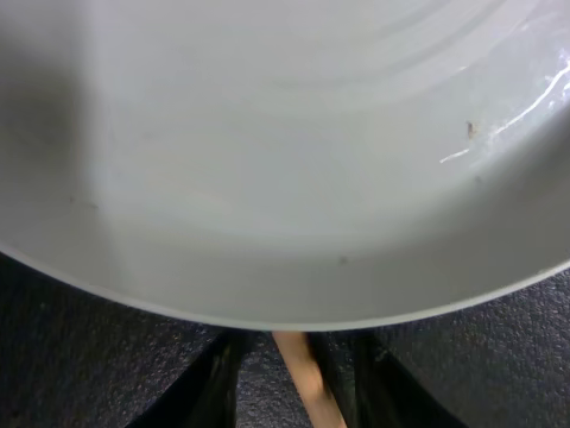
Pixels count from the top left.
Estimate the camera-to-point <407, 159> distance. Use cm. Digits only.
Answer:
9.0
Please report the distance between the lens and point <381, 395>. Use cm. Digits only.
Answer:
6.6
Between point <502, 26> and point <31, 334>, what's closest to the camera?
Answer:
point <502, 26>
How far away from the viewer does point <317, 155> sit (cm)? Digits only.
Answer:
9.1
